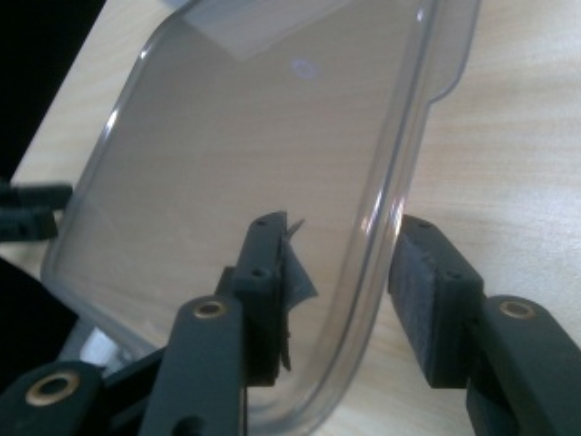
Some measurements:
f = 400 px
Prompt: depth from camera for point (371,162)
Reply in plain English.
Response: I'd estimate 0.153 m.

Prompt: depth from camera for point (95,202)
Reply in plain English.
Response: I'd estimate 0.313 m.

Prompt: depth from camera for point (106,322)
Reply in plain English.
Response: I'd estimate 0.241 m.

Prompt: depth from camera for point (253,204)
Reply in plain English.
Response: I'd estimate 0.193 m.

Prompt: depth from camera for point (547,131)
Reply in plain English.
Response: I'd estimate 0.118 m.

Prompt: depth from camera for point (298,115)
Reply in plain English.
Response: I'd estimate 0.194 m.

